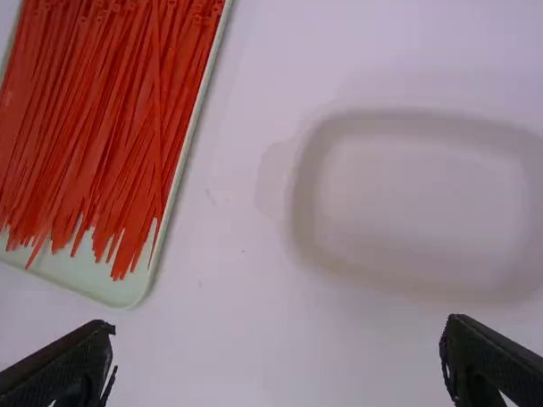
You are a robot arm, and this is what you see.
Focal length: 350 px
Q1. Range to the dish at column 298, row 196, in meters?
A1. 0.28 meters

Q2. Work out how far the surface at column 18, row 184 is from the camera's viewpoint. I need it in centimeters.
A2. 38 centimeters

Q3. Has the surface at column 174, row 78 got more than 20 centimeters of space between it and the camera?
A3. yes

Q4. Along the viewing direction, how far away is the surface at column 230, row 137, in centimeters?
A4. 33 centimeters

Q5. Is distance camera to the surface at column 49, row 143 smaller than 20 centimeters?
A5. no

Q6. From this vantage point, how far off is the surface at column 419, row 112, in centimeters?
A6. 29 centimeters

